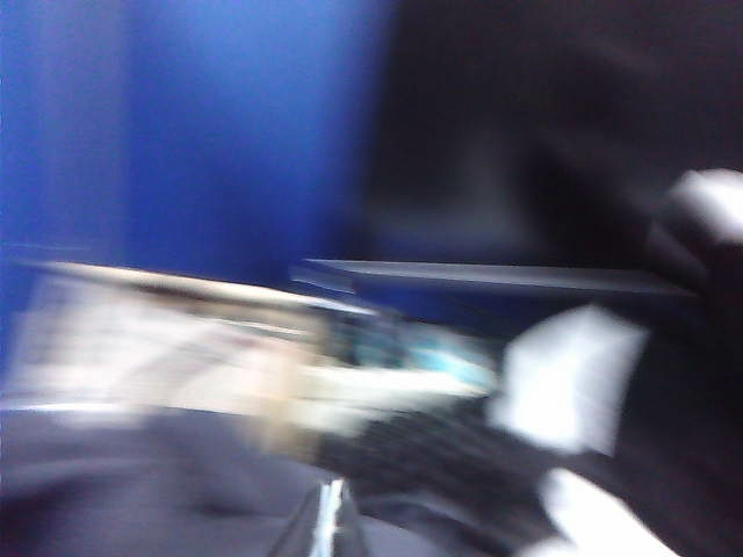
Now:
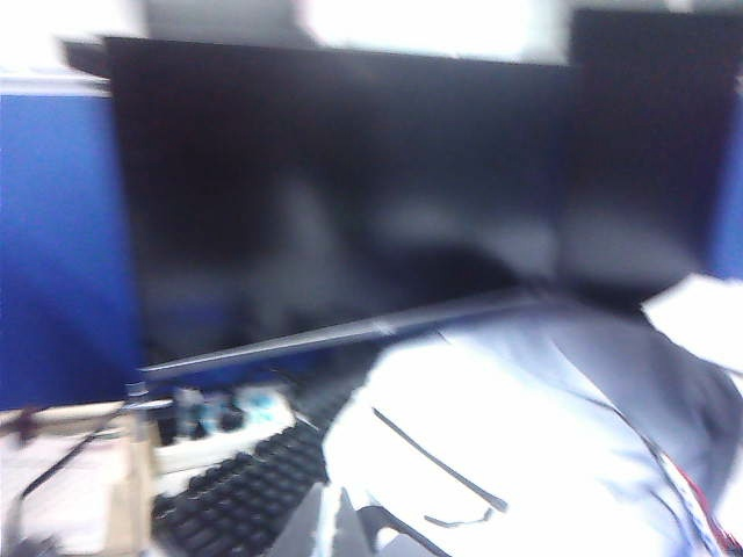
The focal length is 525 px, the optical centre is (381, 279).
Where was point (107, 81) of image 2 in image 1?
out of view
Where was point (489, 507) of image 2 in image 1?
out of view
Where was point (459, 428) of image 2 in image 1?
out of view
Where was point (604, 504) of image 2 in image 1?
out of view
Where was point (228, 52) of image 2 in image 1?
out of view
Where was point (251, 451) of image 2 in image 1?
[416, 401]
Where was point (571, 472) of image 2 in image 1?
out of view
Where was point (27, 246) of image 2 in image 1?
[203, 80]
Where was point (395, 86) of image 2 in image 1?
out of view
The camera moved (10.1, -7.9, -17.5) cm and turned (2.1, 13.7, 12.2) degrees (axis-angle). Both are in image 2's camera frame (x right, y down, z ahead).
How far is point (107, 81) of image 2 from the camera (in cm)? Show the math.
In image 1: out of view, so can't triangulate
Estimated depth ≈ 49.5 cm
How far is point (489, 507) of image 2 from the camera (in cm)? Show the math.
In image 1: out of view, so can't triangulate
Estimated depth ≈ 47.8 cm
